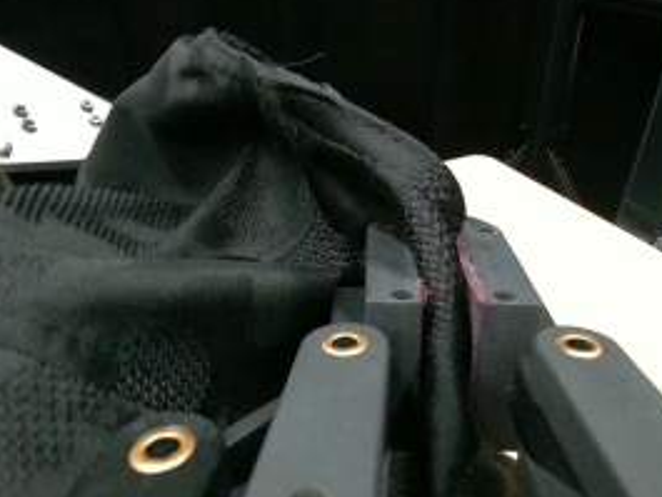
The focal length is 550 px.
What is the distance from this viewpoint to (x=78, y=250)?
0.119 meters

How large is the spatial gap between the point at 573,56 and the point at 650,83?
233 millimetres

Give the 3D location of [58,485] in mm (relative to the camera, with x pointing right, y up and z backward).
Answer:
(-44, -39, -94)

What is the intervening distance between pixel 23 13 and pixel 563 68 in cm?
131.1

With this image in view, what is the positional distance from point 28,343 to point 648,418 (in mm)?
96

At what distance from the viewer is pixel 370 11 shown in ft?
3.903

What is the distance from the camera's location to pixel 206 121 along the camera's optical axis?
13.2 cm

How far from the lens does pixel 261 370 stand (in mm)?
109

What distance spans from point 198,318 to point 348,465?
5.5 cm

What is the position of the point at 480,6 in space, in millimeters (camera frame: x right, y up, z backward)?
(379, 612, -1327)

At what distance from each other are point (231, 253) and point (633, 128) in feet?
5.725

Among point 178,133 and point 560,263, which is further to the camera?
point 560,263

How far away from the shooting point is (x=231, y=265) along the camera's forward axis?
10.9cm

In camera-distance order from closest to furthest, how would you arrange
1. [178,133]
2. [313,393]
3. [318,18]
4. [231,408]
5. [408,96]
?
[313,393], [231,408], [178,133], [318,18], [408,96]

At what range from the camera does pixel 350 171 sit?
0.114 m

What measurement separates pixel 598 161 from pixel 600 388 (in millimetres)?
1844

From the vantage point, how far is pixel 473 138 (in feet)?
4.995

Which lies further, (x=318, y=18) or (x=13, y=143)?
(x=318, y=18)

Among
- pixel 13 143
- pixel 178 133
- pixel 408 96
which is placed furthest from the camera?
pixel 408 96

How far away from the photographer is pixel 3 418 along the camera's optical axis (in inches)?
3.78

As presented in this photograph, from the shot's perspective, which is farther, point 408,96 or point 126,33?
point 408,96

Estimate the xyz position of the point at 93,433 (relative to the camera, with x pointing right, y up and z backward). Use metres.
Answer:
(-0.040, -0.031, -0.096)

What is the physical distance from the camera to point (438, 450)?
8.2cm
